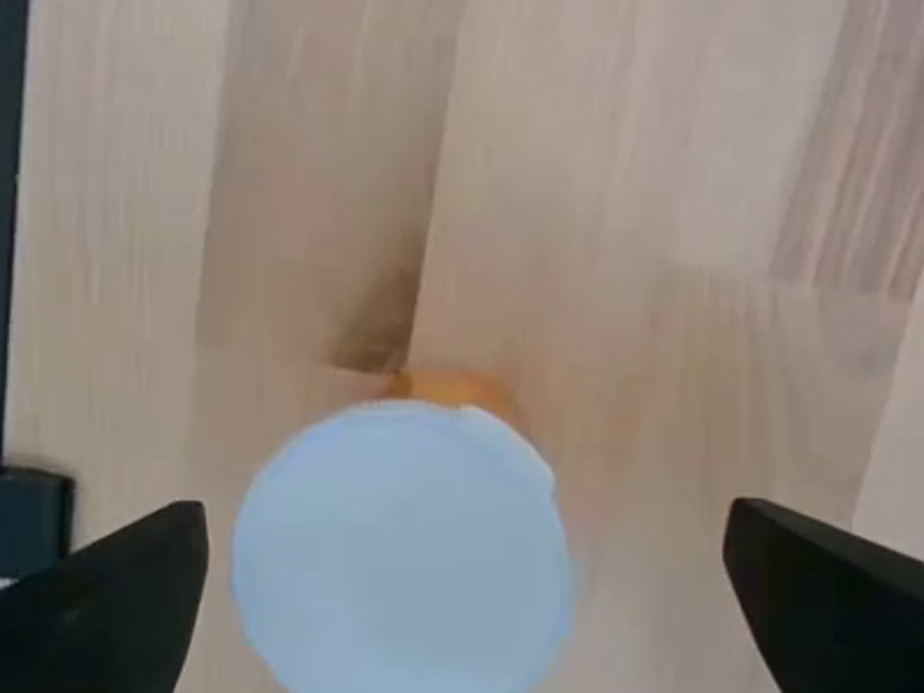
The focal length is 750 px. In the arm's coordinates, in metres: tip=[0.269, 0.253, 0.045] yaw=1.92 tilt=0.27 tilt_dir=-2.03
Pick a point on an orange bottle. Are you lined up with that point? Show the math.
Orange bottle: pixel (394, 566)
Going straight down, the gripper lands at: (464, 528)
Offset right in the picture ≈ -0.009 m
Offset up in the picture ≈ -0.003 m
Picture right, in the arm's axes = (cos(yaw), sin(yaw)) = (cos(1.92), sin(1.92)) = (-0.342, 0.940)
Picture up, in the arm's axes = (-sin(yaw), cos(yaw)) = (-0.940, -0.342)
Move = offset right · picture right + offset up · picture up = -0.009 · (-0.342, 0.940) + (-0.003) · (-0.940, -0.342) = (0.006, -0.007) m
New position = tip + move = (0.269, 0.253) + (0.006, -0.007) = (0.275, 0.246) m
Distance to move = √(0.006² + (-0.007)²) = 0.009 m
Lined up (within 0.02 m)? 0.009 < 0.02, so yes
